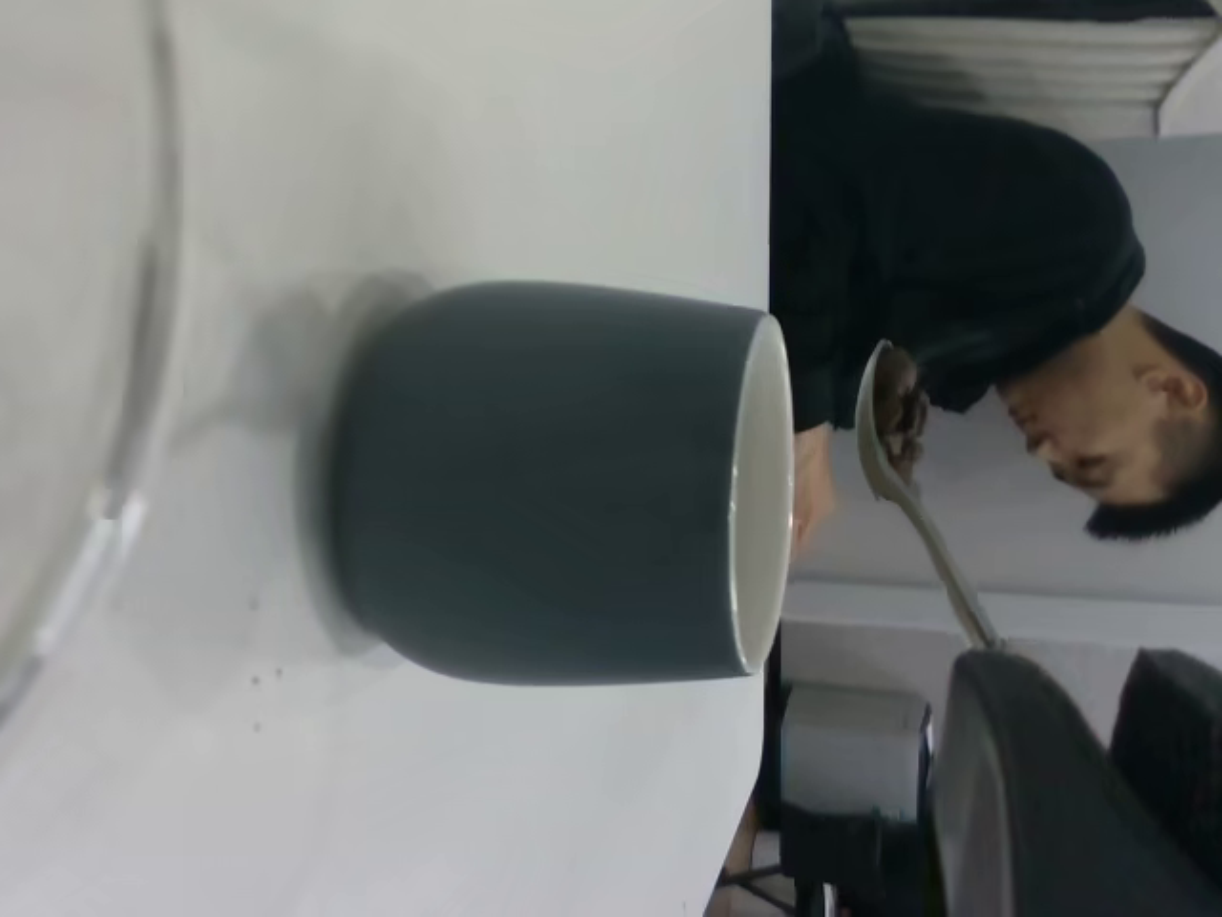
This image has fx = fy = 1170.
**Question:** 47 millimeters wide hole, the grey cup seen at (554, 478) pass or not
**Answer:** No.

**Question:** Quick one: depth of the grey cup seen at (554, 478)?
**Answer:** 228 millimeters.

